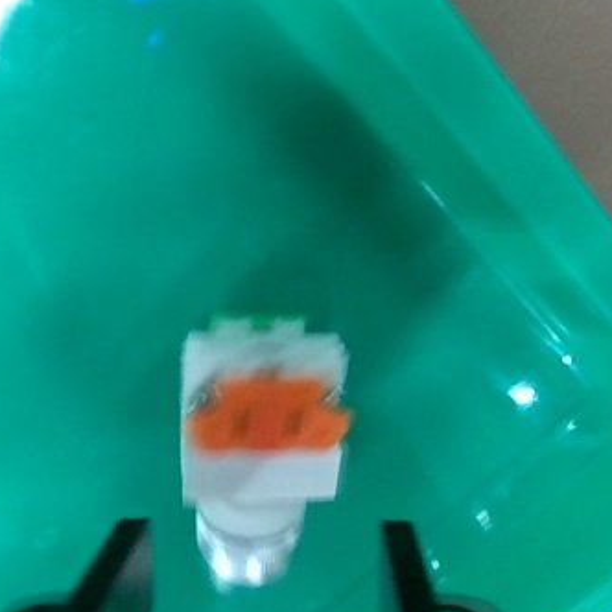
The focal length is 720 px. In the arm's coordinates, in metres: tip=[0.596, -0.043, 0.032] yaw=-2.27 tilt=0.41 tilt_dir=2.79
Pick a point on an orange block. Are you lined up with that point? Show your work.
Orange block: pixel (264, 437)
Where the gripper would land: (260, 522)
Error right in the picture ≈ 0.003 m
Error up in the picture ≈ 0.026 m
Picture right, in the arm's axes = (cos(yaw), sin(yaw)) = (cos(-2.27), sin(-2.27)) = (-0.644, -0.765)
Picture up, in the arm's axes = (-sin(yaw), cos(yaw)) = (0.765, -0.644)
Move = error right · picture right + error up · picture up = 0.003 · (-0.644, -0.765) + 0.026 · (0.765, -0.644) = (0.018, -0.019) m
New position = tip + move = (0.596, -0.043) + (0.018, -0.019) = (0.614, -0.062) m
Distance to move = √(0.018² + (-0.019)²) = 0.026 m
Lined up (within 0.02 m)? 0.026 ≥ 0.02, so no
